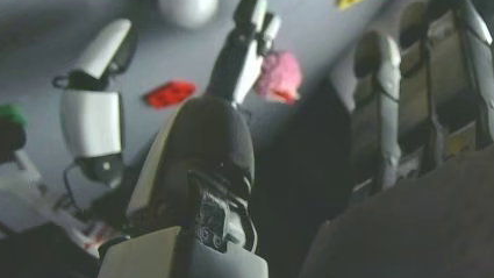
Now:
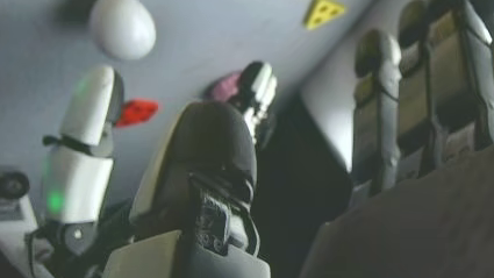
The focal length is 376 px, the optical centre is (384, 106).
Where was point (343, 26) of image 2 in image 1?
[374, 6]
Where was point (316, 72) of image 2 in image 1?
[346, 54]
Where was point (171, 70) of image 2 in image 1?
[209, 50]
